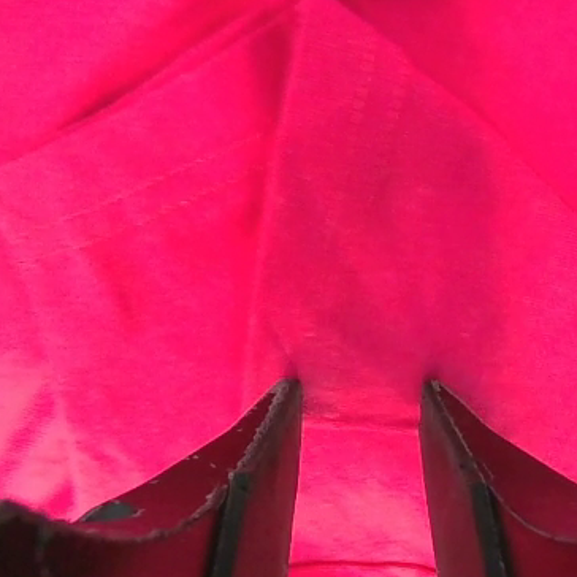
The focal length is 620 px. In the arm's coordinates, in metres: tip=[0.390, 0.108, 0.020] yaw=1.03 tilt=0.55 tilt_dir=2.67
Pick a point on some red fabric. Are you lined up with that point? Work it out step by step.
Red fabric: at (173, 170)
Going straight down, the gripper lands at: (358, 384)
Gap right in the picture ≈ -0.042 m
Gap up in the picture ≈ 0.053 m
Picture right, in the arm's axes = (cos(yaw), sin(yaw)) = (cos(1.03), sin(1.03)) = (0.515, 0.857)
Picture up, in the arm's axes = (-sin(yaw), cos(yaw)) = (-0.857, 0.515)
Move = gap right × picture right + gap up × picture up = -0.042 × (0.515, 0.857) + 0.053 × (-0.857, 0.515) = (-0.067, -0.009) m
Goal = tip + move = (0.390, 0.108) + (-0.067, -0.009) = (0.323, 0.099) m
Length of the move = √((-0.067)² + (-0.009)²) = 0.068 m
Lined up (within 0.02 m)? 0.068 ≥ 0.02, so no
